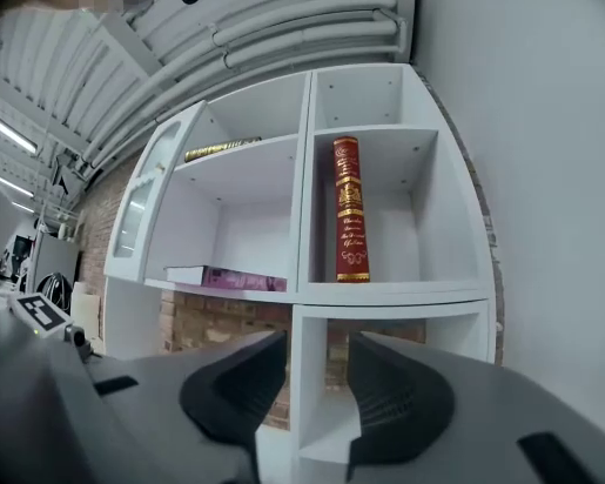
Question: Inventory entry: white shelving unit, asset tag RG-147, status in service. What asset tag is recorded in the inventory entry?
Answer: RG-147

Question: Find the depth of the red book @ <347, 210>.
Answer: Estimated at 10.4 inches.

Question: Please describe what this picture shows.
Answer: The picture shows a white shelving unit with a few books on it, set against a brick wall in a room with exposed ceiling pipes, with a dark gripper in the foreground.

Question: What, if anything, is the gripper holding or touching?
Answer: Nothing.

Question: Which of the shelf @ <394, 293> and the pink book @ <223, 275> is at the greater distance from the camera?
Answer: The pink book, by depth.

